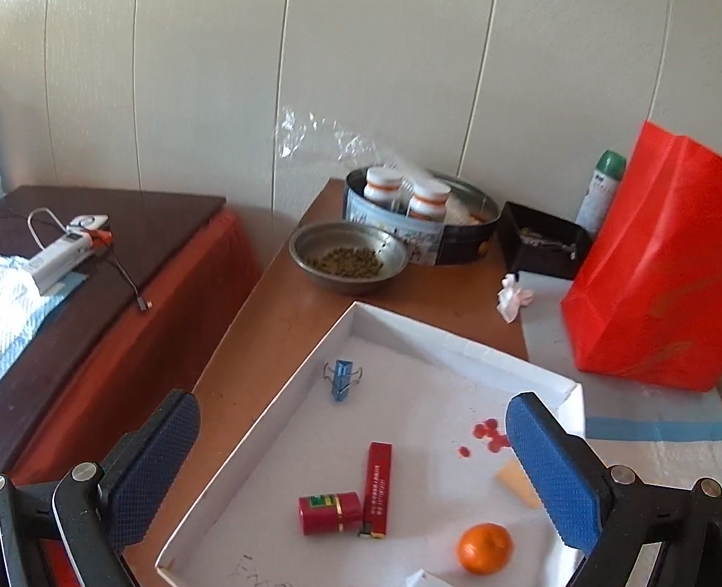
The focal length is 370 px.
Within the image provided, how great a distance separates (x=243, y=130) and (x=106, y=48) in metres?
0.471

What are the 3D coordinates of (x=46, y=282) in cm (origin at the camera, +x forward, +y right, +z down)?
(45.6, -52.6, -1.9)

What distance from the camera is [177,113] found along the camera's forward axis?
2.320ft

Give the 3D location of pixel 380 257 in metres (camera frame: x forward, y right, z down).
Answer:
(0.504, 0.026, -0.049)

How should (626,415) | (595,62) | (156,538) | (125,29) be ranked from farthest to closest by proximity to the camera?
(125,29) > (595,62) > (626,415) > (156,538)

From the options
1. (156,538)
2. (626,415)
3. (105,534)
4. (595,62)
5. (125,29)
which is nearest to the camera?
(105,534)

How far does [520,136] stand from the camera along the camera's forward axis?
647 mm

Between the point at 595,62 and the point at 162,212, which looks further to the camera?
the point at 162,212

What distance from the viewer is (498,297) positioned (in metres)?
0.490

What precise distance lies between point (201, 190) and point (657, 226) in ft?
2.920

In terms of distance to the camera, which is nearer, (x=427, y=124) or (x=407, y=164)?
(x=407, y=164)

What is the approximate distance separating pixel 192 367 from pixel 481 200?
2.030 feet

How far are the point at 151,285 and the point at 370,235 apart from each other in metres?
0.363

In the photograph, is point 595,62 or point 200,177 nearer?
point 595,62

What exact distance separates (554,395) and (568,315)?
0.542ft

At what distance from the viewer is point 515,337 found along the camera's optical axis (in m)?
0.428

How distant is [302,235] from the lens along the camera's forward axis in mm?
480

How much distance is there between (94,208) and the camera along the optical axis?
70.6 cm

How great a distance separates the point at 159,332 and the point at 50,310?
19.5cm

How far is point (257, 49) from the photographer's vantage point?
61.3 cm

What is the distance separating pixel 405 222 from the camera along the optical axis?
1.633 ft

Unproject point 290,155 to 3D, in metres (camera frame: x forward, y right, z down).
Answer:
(0.652, -0.130, -0.258)

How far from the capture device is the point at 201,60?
631 millimetres
